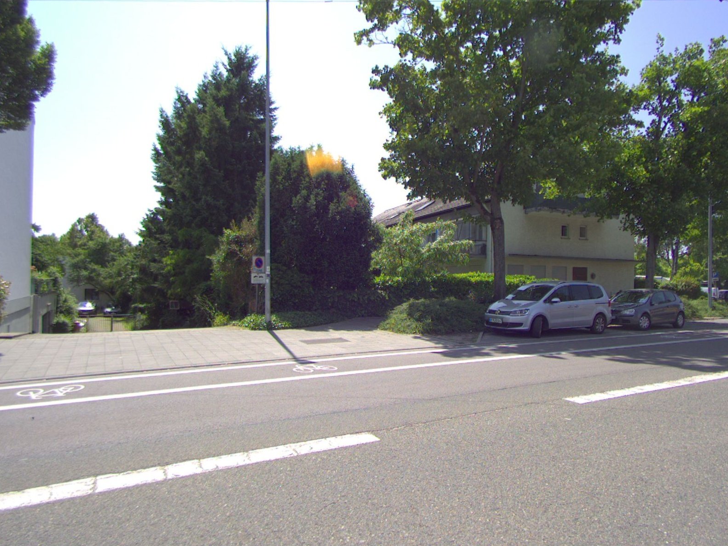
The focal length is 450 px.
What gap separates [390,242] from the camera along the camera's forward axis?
2081 centimetres

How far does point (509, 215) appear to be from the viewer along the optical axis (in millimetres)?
28692

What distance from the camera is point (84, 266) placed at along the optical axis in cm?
5706

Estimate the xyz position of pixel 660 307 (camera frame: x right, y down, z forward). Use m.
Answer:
(11.24, 1.27, 17.23)

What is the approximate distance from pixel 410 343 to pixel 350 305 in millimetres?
6685

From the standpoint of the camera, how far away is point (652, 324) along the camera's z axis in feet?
57.6

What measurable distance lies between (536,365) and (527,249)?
889 inches

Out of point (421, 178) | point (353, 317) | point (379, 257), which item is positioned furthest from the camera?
point (379, 257)

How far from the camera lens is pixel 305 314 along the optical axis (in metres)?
15.3

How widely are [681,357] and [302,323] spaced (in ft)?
33.2

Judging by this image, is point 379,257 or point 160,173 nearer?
point 379,257

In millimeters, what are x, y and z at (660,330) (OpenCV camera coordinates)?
(9846, 1851, 15050)

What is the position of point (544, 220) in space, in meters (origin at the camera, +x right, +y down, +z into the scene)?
(11.75, -3.32, 29.70)

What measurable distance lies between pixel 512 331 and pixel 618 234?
22682 millimetres

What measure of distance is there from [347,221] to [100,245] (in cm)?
5264

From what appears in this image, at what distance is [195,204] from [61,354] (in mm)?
17462

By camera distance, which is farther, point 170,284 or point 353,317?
point 170,284

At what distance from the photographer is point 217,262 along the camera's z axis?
20862mm

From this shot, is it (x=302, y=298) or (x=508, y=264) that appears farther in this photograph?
(x=508, y=264)

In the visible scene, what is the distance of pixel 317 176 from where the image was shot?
16.9 m

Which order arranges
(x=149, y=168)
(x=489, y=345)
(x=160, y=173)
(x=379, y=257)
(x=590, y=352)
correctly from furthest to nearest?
1. (x=149, y=168)
2. (x=160, y=173)
3. (x=379, y=257)
4. (x=489, y=345)
5. (x=590, y=352)

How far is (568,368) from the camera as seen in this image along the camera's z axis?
25.5 feet

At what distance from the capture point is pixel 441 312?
14.7m
